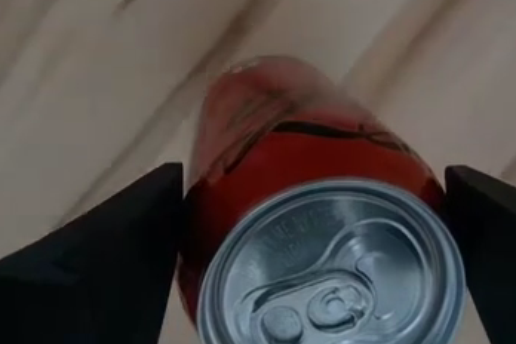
Figure out the three-component gripper-frame offset to the red can. Use metres.
Answer: left: 0.008, then up: 0.018, then back: 0.010
